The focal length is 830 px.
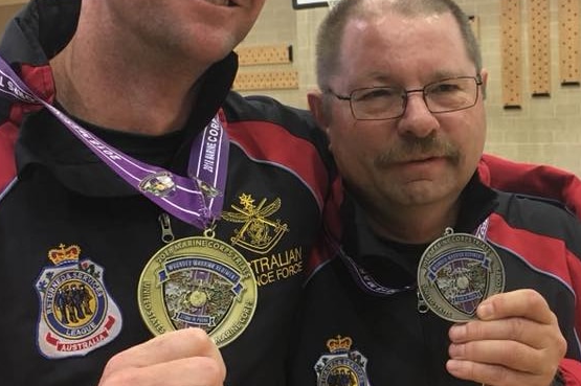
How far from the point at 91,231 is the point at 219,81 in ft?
1.23

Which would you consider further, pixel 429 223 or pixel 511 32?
pixel 511 32

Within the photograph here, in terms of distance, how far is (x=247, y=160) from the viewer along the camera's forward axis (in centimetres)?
159

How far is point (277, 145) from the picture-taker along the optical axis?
166cm

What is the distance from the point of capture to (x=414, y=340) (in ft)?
5.18

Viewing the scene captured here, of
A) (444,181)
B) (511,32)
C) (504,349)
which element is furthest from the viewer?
(511,32)

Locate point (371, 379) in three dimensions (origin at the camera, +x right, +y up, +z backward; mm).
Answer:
(154, -356, -1575)

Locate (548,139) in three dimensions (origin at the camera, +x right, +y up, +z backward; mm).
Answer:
(3443, 711, -11187)

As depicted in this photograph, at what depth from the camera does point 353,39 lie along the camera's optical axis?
5.32 ft

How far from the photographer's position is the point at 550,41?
11020 millimetres

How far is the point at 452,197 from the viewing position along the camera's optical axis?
1.62 m

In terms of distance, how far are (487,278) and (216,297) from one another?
0.48m

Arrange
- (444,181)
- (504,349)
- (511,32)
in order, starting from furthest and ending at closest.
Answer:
(511,32) > (444,181) > (504,349)

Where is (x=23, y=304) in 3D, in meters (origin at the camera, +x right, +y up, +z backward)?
(-0.42, -0.17, -1.28)

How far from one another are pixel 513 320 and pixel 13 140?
2.81 ft

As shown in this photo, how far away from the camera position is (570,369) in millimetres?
1470

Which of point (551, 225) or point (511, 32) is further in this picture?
point (511, 32)

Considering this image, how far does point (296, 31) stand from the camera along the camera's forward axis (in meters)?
12.7

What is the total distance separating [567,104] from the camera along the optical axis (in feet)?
36.1

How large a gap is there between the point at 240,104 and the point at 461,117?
0.45 m

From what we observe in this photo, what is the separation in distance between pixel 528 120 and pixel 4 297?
35.1 feet

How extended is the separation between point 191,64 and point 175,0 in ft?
0.38

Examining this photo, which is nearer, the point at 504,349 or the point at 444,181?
the point at 504,349
